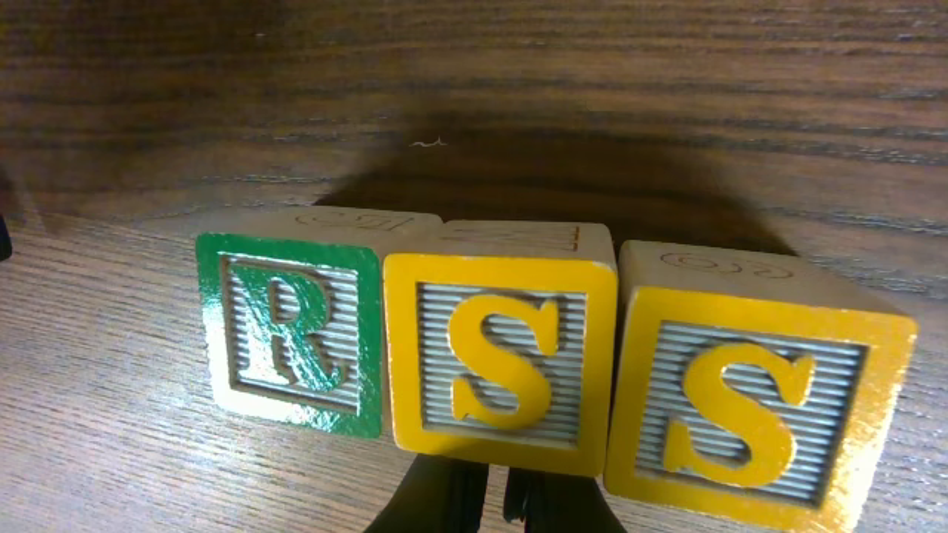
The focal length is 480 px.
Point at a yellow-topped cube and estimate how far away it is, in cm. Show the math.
Position in the image: (501, 287)
Edges: (389, 339), (612, 350)
Size in pixels = √((612 − 389)² + (350 − 339)²) = 223 px
Physical size ≈ 3.0 cm
Distance from the camera = focal length × physical size / size in pixels = 480 × 3.0 / 223 = 6.5 cm
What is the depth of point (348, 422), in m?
0.073
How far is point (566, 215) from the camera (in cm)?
8.8
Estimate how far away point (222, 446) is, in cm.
12.3
